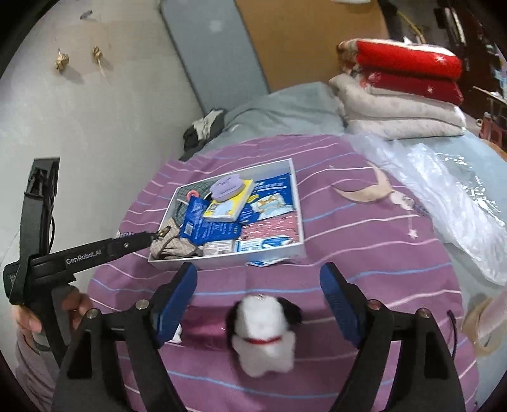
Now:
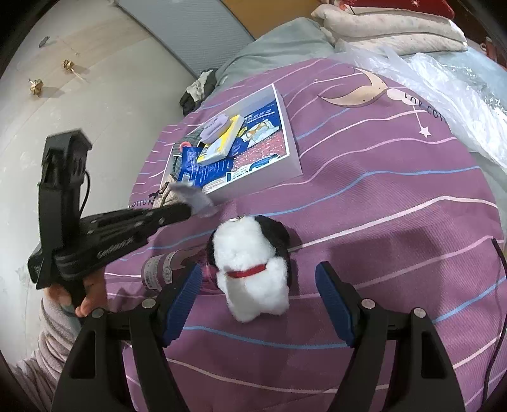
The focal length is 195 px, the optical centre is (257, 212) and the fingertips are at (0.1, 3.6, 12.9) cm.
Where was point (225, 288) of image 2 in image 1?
[239, 350]
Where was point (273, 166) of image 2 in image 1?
[285, 249]
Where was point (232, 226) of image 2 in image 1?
[259, 305]
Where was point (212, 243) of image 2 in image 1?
[235, 313]
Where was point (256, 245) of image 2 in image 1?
[278, 323]
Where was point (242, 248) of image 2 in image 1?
[267, 323]
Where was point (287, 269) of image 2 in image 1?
[295, 340]
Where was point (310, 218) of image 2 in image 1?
[313, 301]
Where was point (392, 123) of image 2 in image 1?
[389, 226]
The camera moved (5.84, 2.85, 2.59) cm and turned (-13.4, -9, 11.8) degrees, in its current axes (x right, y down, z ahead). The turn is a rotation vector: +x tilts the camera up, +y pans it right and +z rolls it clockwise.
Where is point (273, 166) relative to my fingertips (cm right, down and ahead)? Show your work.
Same point in image 1: (285, 249)
Lens distortion: small
Without the rotation = (285, 249) rotated by (13.4, 9, -11.8) degrees = (319, 194)
Disparity in x = 319 - 273 = 46 px
Pixels from centre = 319 - 257 = 62 px
Depth = (focal length * move right - pixels from centre * move ahead) / disparity = (195 * 5.84 - 62 * 2.59) / 46 = (1138.8 - 160.58) / 46 = 978.22 / 46 = 21.3 cm
Right of the camera ≈ 1.7 cm
Down from the camera ≈ -5.2 cm
From the fingertips = (right, down, depth) - fingertips = (1.7, -5.2, 21.3) - (0.1, 3.6, 12.9) = (1.6, -8.8, 8.4) cm
Between the fingers? no
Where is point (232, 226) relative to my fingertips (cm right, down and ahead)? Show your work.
Same point in image 1: (259, 305)
Lens distortion: small
Without the rotation = (259, 305) rotated by (13.4, 9, -11.8) degrees = (302, 250)
Disparity in x = 302 - 232 = 70 px
Pixels from centre = 302 - 257 = 45 px
Depth = (focal length * move right - pixels from centre * move ahead) / disparity = (195 * 5.84 - 45 * 2.59) / 70 = (1138.8 - 116.55) / 70 = 1022.25 / 70 = 14.6 cm
Right of the camera = (x - centre x) * depth / focal length = (232 - 257) * 14.6 / 195 = -1.9 cm
Down from the camera = (y - centre y) * depth / focal length = (226 - 212) * 14.6 / 195 = 1.0 cm
From the fingertips = (right, down, depth) - fingertips = (-1.9, 1.0, 14.6) - (0.1, 3.6, 12.9) = (-2.0, -2.6, 1.7) cm
Between the fingers? no
